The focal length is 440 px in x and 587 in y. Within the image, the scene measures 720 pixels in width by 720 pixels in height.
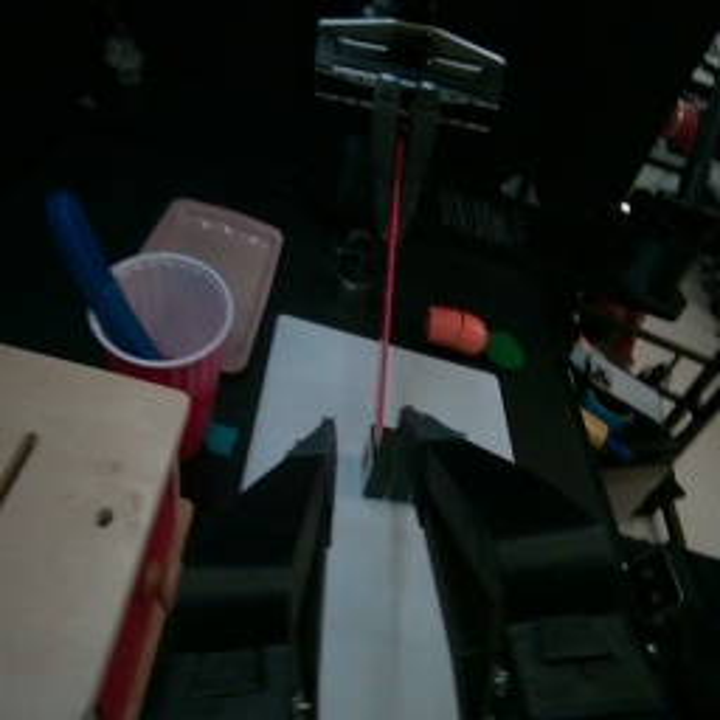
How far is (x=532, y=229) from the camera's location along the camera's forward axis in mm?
759

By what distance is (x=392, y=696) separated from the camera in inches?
12.44

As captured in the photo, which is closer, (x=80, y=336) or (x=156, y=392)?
(x=156, y=392)

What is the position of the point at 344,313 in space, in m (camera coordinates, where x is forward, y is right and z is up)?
(0.542, -0.022, 0.045)

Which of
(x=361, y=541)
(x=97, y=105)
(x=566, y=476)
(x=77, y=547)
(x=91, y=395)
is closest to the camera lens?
(x=77, y=547)

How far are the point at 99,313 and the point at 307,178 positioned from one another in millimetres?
425

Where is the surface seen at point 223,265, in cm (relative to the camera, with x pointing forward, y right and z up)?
(53.8, -17.2, 8.9)

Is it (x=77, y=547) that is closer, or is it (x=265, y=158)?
(x=77, y=547)

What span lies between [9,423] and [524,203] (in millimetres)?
740

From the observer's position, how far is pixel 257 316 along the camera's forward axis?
493 millimetres

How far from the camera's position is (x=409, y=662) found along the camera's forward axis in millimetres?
332

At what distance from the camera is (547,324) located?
0.646 m

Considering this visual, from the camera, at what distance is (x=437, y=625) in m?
0.353

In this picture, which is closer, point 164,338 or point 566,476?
point 164,338

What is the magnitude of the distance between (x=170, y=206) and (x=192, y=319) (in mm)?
241

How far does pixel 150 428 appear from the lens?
0.269 meters

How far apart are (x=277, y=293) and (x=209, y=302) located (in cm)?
16.8

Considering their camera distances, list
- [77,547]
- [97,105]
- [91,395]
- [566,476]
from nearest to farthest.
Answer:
[77,547] < [91,395] < [566,476] < [97,105]

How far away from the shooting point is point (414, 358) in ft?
1.735

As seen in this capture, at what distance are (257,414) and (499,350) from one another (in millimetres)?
323

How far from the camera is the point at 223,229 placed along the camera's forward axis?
57.9 centimetres

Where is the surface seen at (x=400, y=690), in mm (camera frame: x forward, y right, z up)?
(320, 29, -183)

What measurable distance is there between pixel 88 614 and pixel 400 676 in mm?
218
